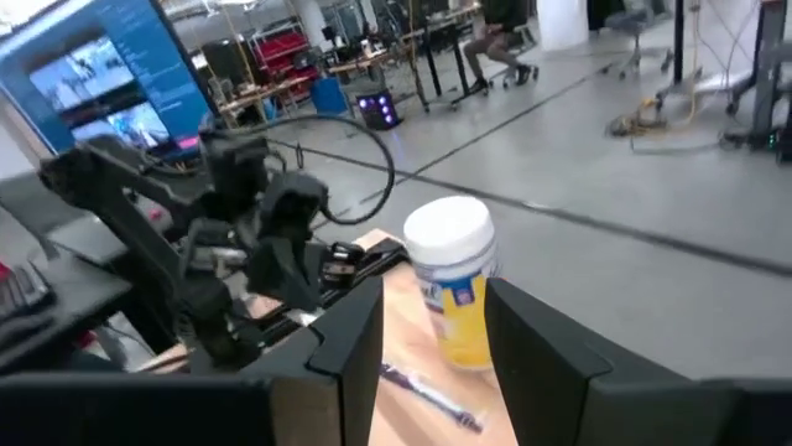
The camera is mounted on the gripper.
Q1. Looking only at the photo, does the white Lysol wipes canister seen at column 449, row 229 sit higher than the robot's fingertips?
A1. yes

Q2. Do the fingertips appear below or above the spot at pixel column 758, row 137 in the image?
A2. below

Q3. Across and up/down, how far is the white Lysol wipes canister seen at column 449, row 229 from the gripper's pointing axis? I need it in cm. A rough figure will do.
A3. right 5, down 11

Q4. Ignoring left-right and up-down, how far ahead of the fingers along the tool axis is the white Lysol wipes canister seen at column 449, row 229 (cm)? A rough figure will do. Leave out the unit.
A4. 33

